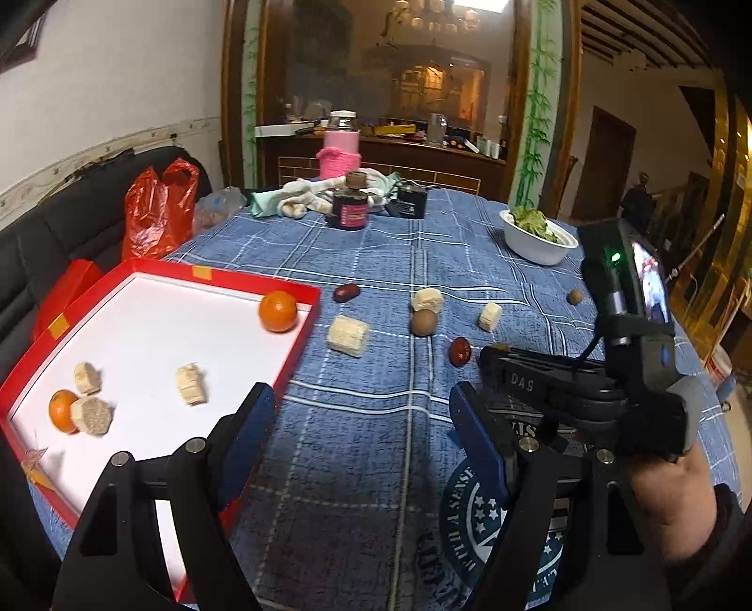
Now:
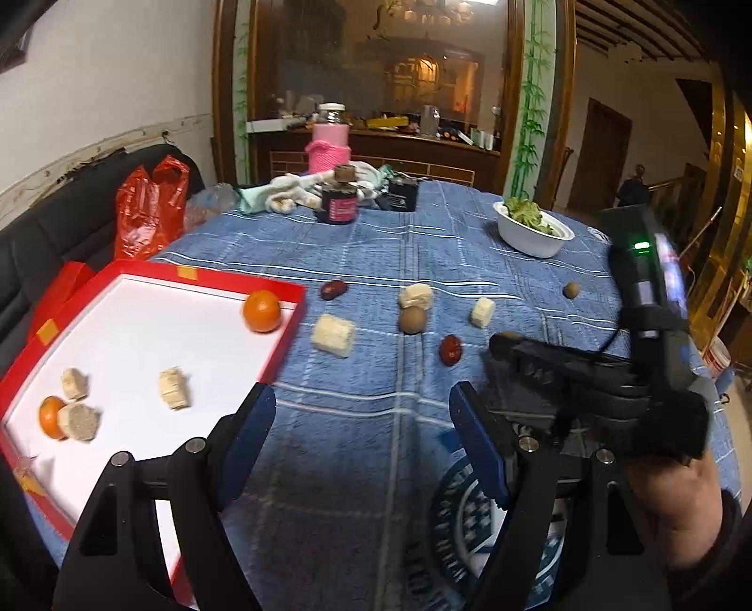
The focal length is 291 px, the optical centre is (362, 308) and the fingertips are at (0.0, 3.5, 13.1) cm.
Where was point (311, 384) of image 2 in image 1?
[326, 383]
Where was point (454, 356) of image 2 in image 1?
[463, 358]
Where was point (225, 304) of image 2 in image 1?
[239, 304]
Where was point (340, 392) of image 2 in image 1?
[355, 390]
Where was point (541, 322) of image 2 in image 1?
[546, 327]
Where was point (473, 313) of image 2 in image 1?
[481, 317]
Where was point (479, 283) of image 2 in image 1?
[487, 289]
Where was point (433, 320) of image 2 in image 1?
[443, 323]
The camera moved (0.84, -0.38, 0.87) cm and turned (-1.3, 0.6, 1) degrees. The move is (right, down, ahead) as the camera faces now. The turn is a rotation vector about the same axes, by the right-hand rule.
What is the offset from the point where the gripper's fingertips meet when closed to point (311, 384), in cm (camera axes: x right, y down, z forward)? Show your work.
Match in image 1: (326, 383)
Lens distortion: small
Without the rotation = (326, 383) rotated by (1.3, -0.6, -1) degrees = (324, 377)
Shift in x = 324 − 311 = 13 px
Pixels from centre = 324 − 362 = -38 px
Depth = (focal length × move right − pixels from centre × move ahead) / shift = (291 × 0.84 − (-38) × 0.87) / 13 = (244.44 − (-33.06)) / 13 = 277.5 / 13 = 21.3 cm
Right of the camera ≈ -3.8 cm
Down from the camera ≈ 5.8 cm
From the fingertips = (right, down, depth) − fingertips = (-3.8, 5.8, 21.3) − (0.0, 3.5, 13.1) = (-3.8, 2.3, 8.2) cm
Would closing now pinch that exact spot? no
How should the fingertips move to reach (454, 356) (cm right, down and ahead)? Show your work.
Match in image 1: (463, 358)
Lens distortion: small
Without the rotation = (463, 358) rotated by (1.3, -0.6, -1) degrees = (460, 349)
Shift in y = 349 − 356 = -7 px, too small to triangulate
Depth ≈ 21.9 cm
Right of the camera ≈ 7.3 cm
Down from the camera ≈ 3.8 cm
From the fingertips = (right, down, depth) − fingertips = (7.3, 3.8, 21.9) − (0.0, 3.5, 13.1) = (7.3, 0.3, 8.8) cm
Would closing now pinch that exact spot? no
